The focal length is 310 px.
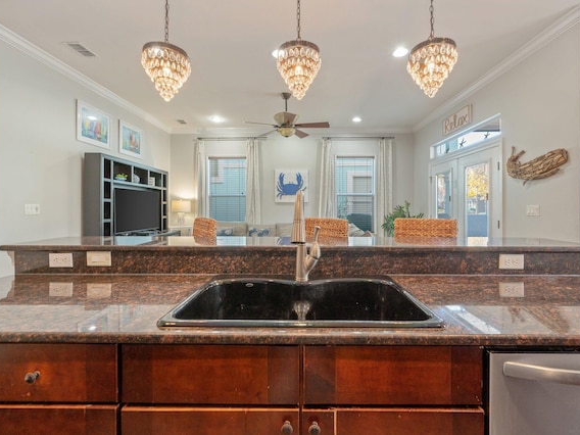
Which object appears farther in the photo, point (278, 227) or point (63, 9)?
point (278, 227)

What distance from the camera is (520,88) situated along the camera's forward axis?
3.24 m

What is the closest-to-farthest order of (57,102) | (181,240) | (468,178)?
(181,240) < (57,102) < (468,178)

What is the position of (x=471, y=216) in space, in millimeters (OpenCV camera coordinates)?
(2597, -7, 4321)

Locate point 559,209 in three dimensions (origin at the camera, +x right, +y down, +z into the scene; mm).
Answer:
(2474, -70, 2751)

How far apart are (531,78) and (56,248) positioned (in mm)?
4214

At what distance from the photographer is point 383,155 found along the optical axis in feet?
20.7

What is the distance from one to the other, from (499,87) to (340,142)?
3197 millimetres

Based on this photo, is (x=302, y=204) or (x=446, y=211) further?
(x=446, y=211)

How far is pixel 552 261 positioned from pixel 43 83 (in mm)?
4791

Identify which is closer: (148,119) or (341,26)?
(341,26)

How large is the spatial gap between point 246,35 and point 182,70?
1.34 m

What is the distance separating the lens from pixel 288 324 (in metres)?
0.78

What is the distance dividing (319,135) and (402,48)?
3.27 meters

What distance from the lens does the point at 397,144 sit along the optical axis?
6405 mm

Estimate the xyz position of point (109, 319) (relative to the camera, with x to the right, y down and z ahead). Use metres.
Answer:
(-0.48, 0.27, 0.84)

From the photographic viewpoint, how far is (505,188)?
11.6 ft

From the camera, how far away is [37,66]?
342 centimetres

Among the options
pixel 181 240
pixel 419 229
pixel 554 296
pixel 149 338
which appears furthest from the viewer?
pixel 419 229

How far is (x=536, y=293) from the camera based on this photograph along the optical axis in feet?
3.50

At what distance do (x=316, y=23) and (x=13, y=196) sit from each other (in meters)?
3.42

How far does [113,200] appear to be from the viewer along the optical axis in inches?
174

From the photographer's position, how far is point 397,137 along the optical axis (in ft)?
21.0
